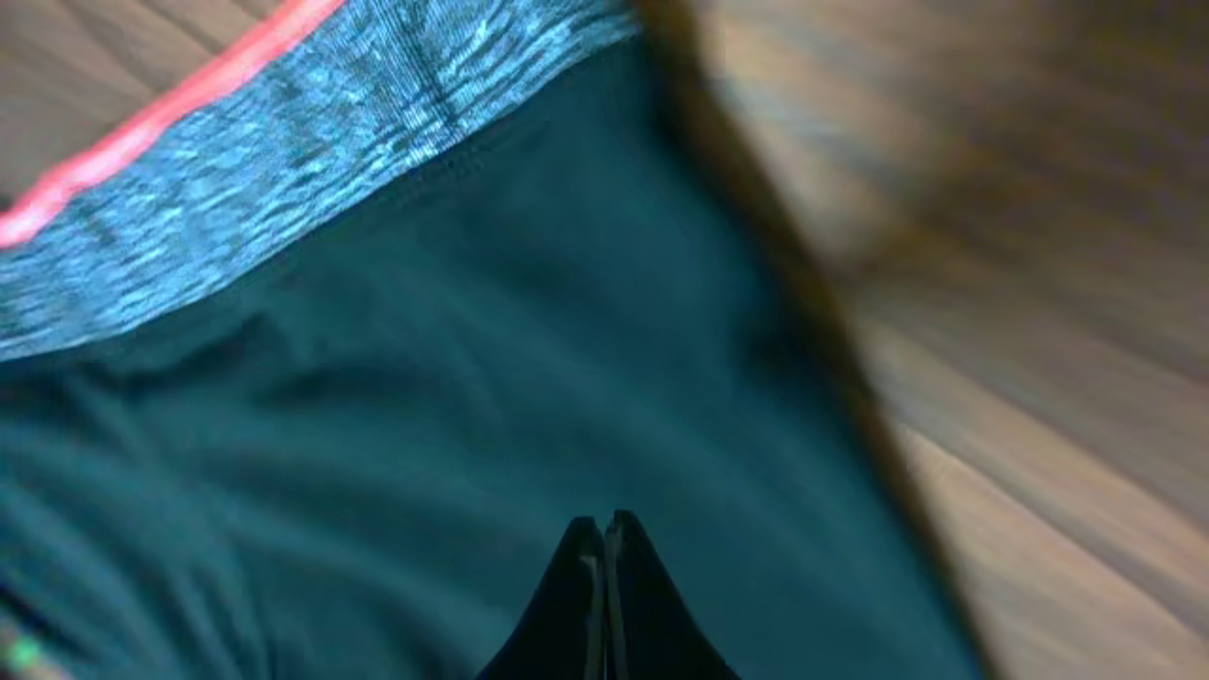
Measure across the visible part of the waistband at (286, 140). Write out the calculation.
True size: about 4.4 cm
Edges: (230, 48), (333, 215)
Size in pixels = sqrt((333 - 230)^2 + (215 - 48)^2) = 196 px
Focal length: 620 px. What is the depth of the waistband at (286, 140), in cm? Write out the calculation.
Depth = focal length * true size / size in pixels = 620 * 4.4 / 196 = 13.9 cm
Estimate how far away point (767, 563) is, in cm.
13.5
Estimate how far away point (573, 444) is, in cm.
14.2
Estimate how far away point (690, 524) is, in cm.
13.8
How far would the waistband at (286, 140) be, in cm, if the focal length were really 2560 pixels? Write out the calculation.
Depth = focal length * true size / size in pixels = 2560 * 4.4 / 196 = 57.5 cm
